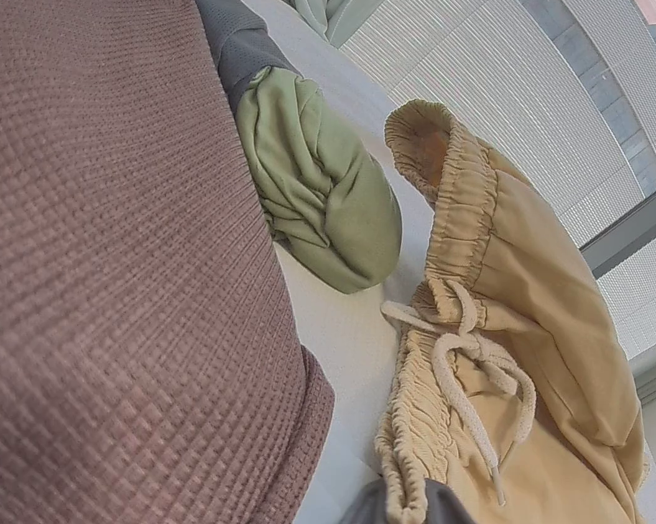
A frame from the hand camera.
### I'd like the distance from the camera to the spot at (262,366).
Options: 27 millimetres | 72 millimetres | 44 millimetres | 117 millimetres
72 millimetres

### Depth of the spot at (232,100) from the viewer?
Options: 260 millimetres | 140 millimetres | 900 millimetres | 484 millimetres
140 millimetres

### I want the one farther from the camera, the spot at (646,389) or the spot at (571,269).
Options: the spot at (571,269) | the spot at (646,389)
the spot at (646,389)

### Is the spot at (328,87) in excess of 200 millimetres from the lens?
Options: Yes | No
Yes

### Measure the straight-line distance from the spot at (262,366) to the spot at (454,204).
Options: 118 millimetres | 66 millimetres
118 millimetres

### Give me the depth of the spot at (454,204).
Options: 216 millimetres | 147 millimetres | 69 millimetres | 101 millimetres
147 millimetres

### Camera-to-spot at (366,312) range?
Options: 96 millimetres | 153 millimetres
153 millimetres

